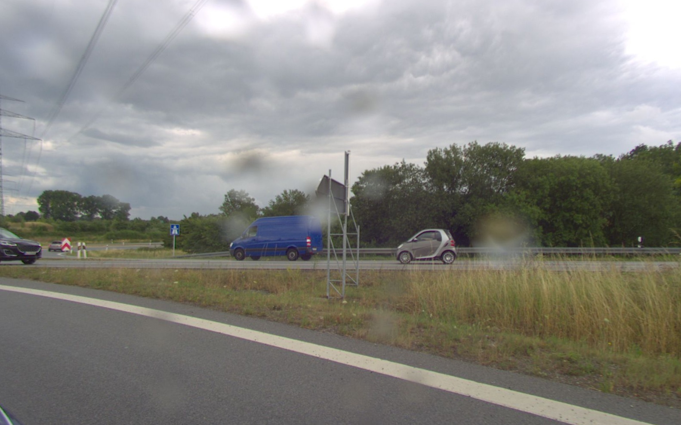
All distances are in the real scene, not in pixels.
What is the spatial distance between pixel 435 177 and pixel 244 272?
26.6 m

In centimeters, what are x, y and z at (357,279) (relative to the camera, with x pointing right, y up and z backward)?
(47, -179, -1174)

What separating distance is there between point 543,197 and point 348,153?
28642mm

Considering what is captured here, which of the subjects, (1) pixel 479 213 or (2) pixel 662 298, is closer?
(2) pixel 662 298

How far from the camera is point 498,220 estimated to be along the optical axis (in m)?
33.0

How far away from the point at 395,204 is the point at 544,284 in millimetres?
28749

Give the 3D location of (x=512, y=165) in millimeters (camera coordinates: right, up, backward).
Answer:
(14583, 3862, -36022)

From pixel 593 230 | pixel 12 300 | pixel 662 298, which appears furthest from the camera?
pixel 593 230

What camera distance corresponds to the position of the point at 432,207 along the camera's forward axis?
3711 centimetres

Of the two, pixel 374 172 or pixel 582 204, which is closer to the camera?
pixel 582 204

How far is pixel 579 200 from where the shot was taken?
111 feet

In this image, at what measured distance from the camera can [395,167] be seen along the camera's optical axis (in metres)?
38.4

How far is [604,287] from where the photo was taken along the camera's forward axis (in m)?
7.86

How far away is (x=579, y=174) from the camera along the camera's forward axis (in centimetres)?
3424

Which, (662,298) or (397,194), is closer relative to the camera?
(662,298)

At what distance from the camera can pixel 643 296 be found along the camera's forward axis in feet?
24.5

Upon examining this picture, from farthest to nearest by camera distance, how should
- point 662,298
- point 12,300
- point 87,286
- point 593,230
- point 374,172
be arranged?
point 374,172
point 593,230
point 87,286
point 12,300
point 662,298

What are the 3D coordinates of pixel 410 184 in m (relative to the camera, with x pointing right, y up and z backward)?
(6.09, 2.32, -36.84)

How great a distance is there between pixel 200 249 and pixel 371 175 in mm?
29898

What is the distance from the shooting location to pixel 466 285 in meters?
10.0

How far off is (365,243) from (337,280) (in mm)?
27738

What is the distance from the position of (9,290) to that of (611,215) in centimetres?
4223

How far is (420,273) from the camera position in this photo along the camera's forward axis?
1188 cm
